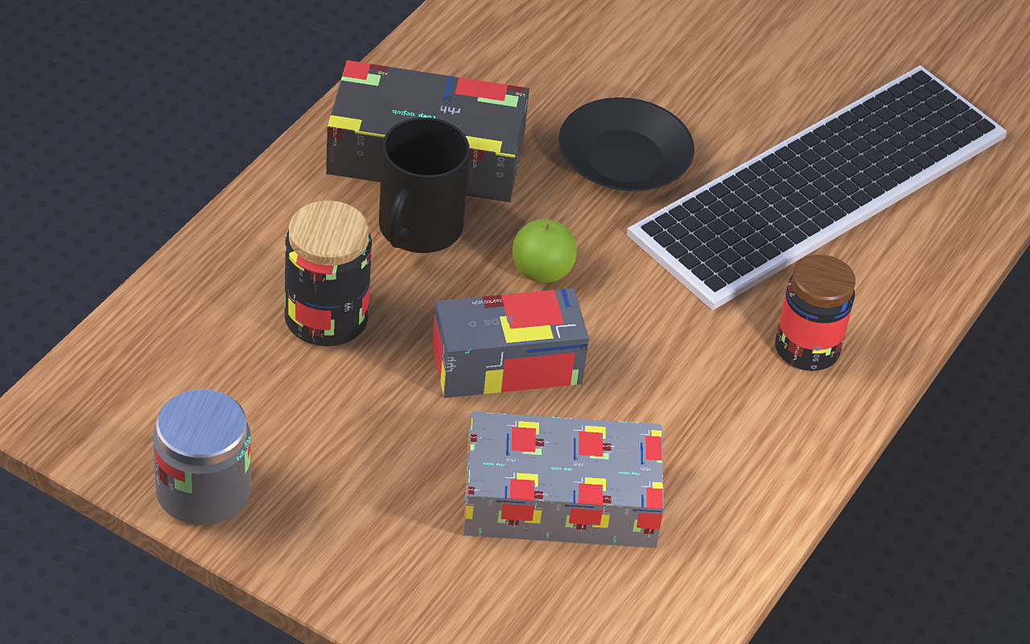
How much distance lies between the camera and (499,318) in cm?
236.0

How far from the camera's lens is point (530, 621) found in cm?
220.7

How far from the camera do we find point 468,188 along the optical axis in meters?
2.557

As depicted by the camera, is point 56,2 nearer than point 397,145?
No

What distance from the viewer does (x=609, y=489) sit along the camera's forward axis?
223.9 cm

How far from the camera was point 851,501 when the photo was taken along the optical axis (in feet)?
10.329

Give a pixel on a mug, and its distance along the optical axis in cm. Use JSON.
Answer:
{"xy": [423, 184], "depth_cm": 243.5}

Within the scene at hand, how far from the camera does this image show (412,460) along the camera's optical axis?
7.617 feet

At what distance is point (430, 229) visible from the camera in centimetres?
248.1

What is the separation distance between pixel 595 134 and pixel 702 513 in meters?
0.510

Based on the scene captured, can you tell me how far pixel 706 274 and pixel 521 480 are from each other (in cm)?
36.7

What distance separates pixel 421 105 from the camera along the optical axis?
2554 millimetres

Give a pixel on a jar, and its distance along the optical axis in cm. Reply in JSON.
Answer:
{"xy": [202, 457], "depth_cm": 218.0}

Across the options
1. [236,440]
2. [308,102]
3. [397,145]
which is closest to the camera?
[236,440]

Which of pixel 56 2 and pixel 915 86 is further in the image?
pixel 56 2

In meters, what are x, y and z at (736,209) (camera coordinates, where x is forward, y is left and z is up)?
(2.557, -0.228, 0.115)

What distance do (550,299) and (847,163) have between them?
1.379 ft

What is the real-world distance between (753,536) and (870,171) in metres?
0.503

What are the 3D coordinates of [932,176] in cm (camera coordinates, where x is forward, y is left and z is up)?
(262.5, -44.0, 15.3)
